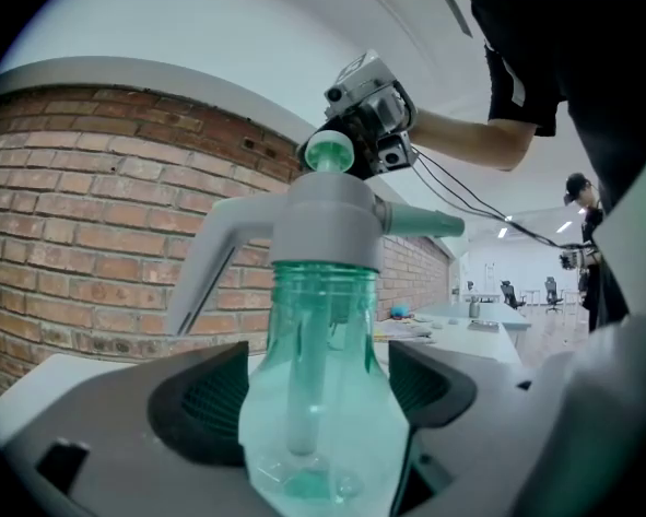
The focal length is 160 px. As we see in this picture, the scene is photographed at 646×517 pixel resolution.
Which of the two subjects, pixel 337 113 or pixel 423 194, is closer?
pixel 337 113

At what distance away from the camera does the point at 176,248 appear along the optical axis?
12.14 inches

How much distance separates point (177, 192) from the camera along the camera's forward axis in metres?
0.312

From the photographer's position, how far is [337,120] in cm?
16.2

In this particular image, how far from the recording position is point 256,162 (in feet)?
1.486

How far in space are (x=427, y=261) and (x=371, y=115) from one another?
170.4 centimetres

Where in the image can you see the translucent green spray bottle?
(320, 399)

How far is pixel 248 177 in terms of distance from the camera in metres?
0.436

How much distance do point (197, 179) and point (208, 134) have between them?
15.1cm

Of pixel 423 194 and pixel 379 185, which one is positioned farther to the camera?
pixel 423 194

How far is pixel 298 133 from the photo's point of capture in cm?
46.2

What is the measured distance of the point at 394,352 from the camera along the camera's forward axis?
0.076 metres

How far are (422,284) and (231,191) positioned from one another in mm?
1532

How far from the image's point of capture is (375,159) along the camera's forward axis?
7.81 inches

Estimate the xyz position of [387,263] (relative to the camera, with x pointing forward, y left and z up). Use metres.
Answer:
(0.912, -0.369, -0.030)

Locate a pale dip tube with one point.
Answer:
(301,366)

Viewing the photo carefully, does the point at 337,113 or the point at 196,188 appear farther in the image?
the point at 196,188

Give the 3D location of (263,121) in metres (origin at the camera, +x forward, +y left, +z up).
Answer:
(0.408, 0.179, 0.417)
